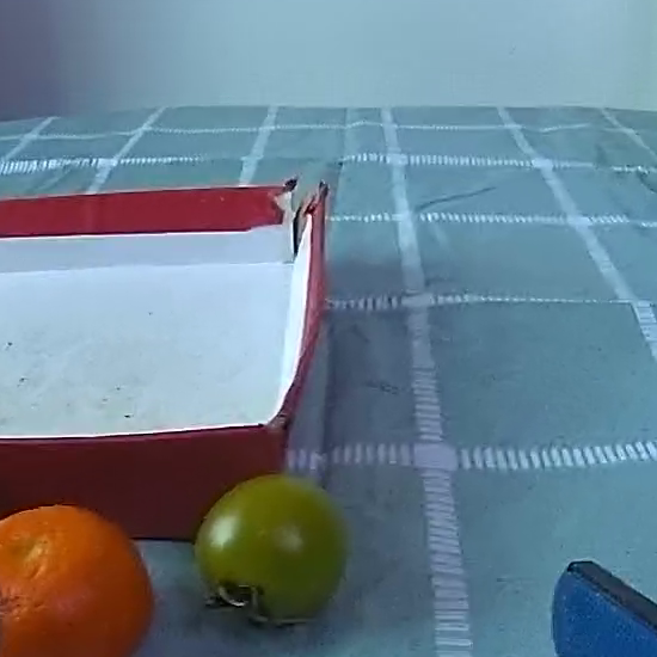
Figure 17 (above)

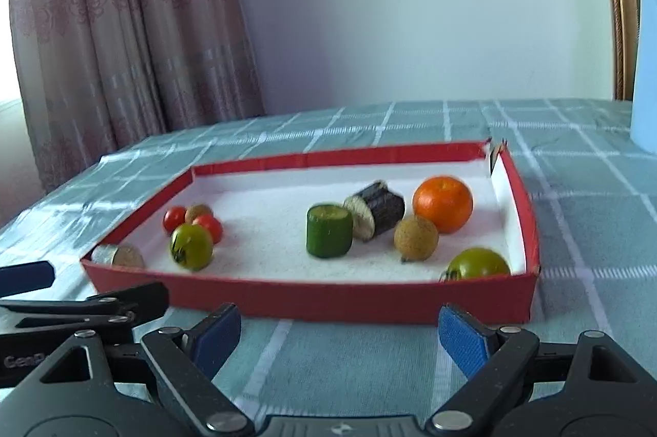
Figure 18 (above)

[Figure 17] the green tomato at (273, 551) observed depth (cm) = 19.5
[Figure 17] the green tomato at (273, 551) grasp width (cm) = 3.4
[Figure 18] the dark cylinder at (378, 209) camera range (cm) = 26.7
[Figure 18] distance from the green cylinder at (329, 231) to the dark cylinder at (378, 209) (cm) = 3.7
